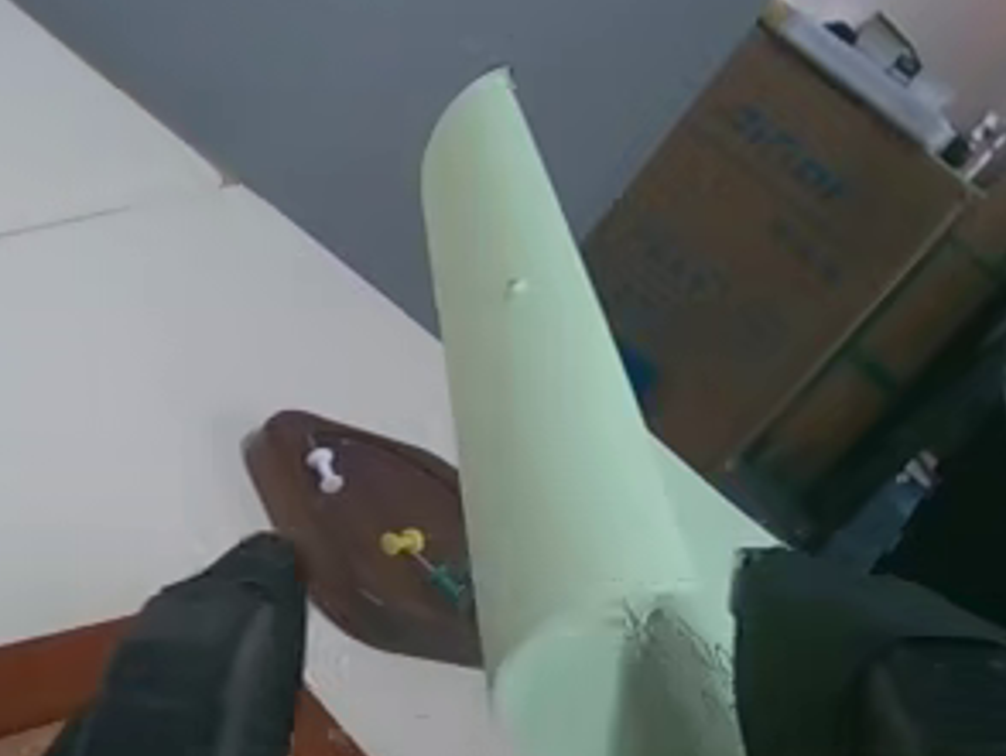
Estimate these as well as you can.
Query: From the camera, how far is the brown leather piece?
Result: 36.3 centimetres
